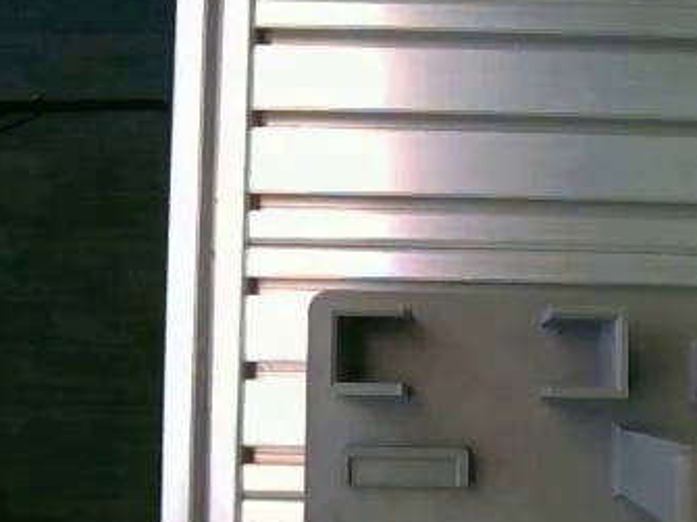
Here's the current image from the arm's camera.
Where in the image do you see a grey holder tray, and how far from the camera (in cm)?
<504, 396>, 37.1 centimetres
